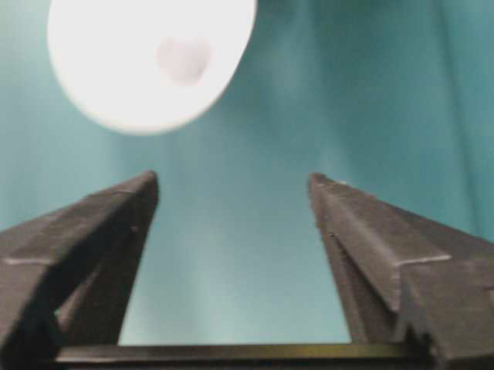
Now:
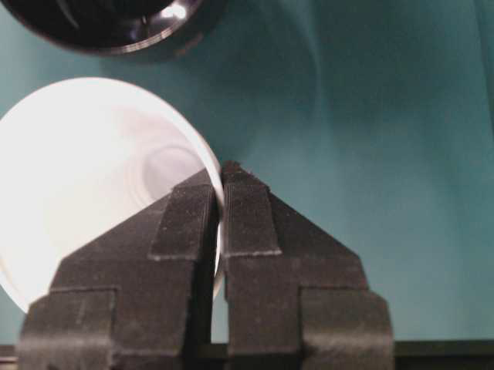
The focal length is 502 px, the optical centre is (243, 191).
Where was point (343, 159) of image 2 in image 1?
[320, 69]
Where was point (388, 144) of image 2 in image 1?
[355, 57]
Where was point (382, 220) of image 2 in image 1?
[353, 120]
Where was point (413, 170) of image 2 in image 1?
[376, 79]
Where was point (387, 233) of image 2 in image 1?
[357, 131]
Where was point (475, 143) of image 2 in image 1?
[424, 57]
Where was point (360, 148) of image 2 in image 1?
[332, 60]
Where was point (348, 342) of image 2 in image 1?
out of view
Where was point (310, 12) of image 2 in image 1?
out of view
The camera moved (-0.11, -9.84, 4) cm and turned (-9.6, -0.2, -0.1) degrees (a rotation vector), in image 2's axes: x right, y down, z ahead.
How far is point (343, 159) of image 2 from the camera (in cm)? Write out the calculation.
Match in image 1: (320, 69)
Lens distortion: small
With the camera's turn undone = (320, 69) rotated by (9.6, 0.2, 0.1) degrees = (327, -25)
Disparity in y = -25 - 159 = -184 px
Pixels from centre = -25 - 191 = -216 px
Depth = (focal length · move down - pixels from centre · move ahead) / disparity = (502 · (-9.84) - (-216) · 4) / (-184) = (-4939.68 - (-864)) / (-184) = -4075.68 / (-184) = 22.2 cm
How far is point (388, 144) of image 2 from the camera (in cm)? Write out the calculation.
Match in image 1: (355, 57)
Lens distortion: small
With the camera's turn undone = (355, 57) rotated by (9.6, 0.2, 0.1) degrees = (364, -38)
Disparity in y = -38 - 144 = -182 px
Pixels from centre = -38 - 191 = -229 px
Depth = (focal length · move down - pixels from centre · move ahead) / disparity = (502 · (-9.84) - (-229) · 4) / (-182) = (-4939.68 - (-916)) / (-182) = -4023.68 / (-182) = 22.1 cm
